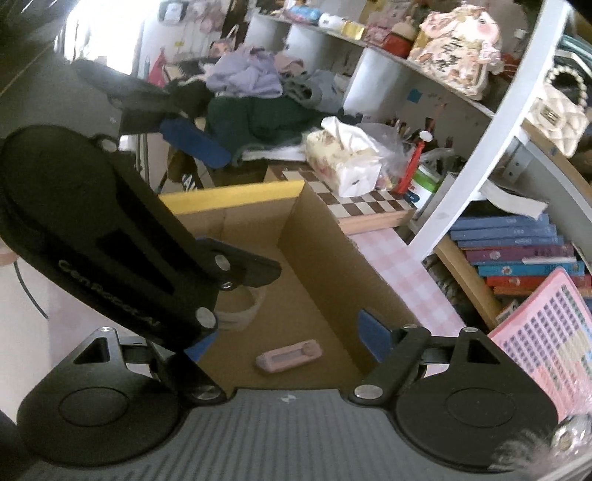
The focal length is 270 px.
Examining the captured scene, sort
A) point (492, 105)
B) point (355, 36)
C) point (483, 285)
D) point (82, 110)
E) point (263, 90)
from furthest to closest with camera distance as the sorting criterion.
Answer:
point (355, 36) → point (263, 90) → point (483, 285) → point (492, 105) → point (82, 110)

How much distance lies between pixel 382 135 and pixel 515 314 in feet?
1.493

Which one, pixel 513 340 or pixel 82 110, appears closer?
pixel 82 110

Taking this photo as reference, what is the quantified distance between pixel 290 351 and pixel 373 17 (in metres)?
0.800

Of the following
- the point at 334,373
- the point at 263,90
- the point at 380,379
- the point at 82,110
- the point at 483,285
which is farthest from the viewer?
the point at 263,90

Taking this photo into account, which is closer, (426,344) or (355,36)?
(426,344)

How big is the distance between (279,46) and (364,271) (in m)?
1.318

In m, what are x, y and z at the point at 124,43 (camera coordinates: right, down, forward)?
(-1.390, -1.740, 1.569)

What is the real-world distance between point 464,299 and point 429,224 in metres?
0.184

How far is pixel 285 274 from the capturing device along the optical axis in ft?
1.220

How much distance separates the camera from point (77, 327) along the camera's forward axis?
9.09 inches

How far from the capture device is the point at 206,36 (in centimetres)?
178.5

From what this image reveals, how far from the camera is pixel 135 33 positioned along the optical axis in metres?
1.542

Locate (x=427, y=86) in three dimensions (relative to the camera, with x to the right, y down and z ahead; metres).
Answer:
(0.433, -0.489, 0.661)

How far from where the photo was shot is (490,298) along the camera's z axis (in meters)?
0.423

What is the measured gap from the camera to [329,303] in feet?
1.072

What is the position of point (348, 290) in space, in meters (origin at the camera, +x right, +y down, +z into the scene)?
(0.068, 0.049, 0.293)

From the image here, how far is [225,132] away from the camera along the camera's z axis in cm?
49.4

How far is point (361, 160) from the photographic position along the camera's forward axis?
16.77 inches

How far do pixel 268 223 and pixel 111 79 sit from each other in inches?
10.19

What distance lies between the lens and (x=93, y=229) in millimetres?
62

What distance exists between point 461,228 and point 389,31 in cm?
49.8

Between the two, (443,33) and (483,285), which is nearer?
(443,33)
